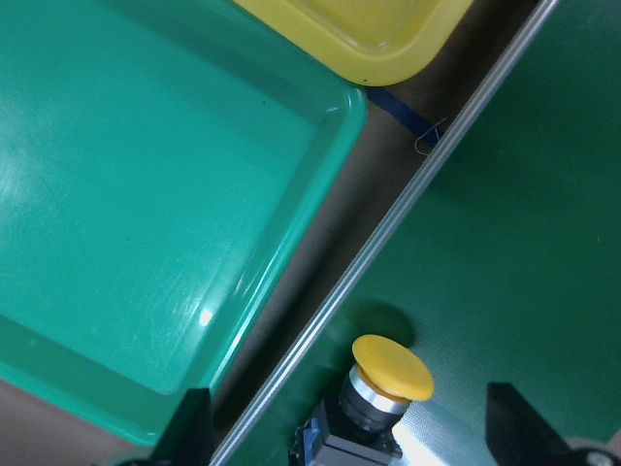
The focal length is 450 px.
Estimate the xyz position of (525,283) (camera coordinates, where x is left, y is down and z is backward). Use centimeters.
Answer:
(-10.3, 2.7, -22.2)

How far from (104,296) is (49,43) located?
5.90 inches

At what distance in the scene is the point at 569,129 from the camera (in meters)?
0.206

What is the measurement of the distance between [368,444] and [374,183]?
14.1 cm

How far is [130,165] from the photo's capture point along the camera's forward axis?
26.3cm

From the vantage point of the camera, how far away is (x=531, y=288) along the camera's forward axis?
8.73 inches

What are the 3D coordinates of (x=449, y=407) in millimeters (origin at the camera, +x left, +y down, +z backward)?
(-73, 97, -245)

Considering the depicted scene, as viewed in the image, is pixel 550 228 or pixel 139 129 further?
pixel 139 129

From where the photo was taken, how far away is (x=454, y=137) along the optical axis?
0.620ft

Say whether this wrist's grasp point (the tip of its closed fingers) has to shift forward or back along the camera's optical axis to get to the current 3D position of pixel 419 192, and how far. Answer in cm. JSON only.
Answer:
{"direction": "forward", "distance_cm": 2.9}

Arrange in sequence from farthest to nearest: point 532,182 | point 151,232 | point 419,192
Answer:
point 151,232 > point 532,182 > point 419,192

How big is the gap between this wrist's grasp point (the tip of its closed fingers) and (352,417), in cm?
7.7

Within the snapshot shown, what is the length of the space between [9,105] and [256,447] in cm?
24.7

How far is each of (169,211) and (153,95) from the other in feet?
0.219

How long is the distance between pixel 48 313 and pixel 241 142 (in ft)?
0.532

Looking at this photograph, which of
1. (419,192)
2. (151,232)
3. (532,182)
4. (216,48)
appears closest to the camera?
(419,192)

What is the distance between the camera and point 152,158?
262 millimetres

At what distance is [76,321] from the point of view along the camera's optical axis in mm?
280

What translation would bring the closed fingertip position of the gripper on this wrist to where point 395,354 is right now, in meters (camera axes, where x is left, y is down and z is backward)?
(-0.029, 0.003, -0.067)

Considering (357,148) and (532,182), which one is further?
(357,148)

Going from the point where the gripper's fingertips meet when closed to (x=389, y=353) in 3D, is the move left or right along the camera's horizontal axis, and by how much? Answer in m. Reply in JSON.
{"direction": "right", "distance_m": 0.026}

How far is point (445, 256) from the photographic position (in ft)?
0.736

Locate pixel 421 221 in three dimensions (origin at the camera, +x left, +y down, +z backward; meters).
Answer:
(-0.053, -0.004, -0.225)

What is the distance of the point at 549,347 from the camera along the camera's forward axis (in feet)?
0.748

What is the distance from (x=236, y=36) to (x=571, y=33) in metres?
0.162

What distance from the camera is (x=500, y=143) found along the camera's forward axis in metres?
0.212

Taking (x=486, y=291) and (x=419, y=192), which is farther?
(x=486, y=291)
